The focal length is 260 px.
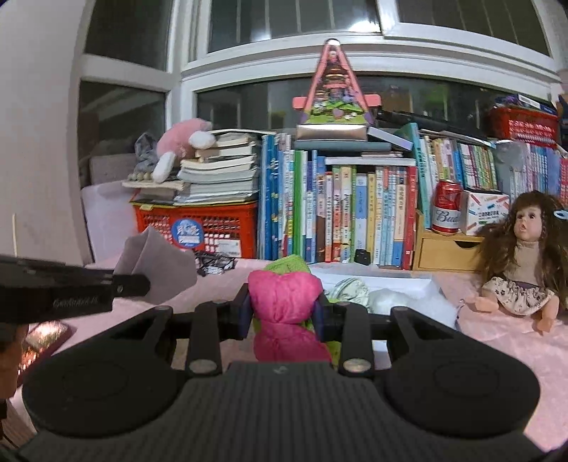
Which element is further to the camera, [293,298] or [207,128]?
[207,128]

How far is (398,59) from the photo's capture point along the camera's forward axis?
597 millimetres

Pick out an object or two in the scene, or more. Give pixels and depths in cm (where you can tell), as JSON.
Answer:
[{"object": "phone", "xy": [46, 338]}, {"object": "doll", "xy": [522, 263]}, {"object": "red can", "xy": [447, 206], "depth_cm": 48.3}, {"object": "white box", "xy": [401, 284]}]

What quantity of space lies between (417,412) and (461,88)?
93.6cm

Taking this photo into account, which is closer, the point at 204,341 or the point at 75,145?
the point at 204,341

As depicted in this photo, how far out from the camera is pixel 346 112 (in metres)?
0.597

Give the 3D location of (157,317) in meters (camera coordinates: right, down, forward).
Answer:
(-0.043, 0.031, 0.080)

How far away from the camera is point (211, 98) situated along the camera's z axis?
0.863 m

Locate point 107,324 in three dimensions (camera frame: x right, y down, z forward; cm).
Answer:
(-28.8, 16.1, 34.6)

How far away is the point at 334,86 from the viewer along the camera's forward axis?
601mm

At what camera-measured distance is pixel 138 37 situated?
0.611m

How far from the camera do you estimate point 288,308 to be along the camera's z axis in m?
0.121

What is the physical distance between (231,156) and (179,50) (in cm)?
57.1

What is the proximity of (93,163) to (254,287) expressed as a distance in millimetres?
688

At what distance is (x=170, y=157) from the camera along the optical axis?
60.8cm

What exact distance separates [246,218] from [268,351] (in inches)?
19.46

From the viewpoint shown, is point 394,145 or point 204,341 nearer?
point 204,341

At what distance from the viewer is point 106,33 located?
1.601 ft
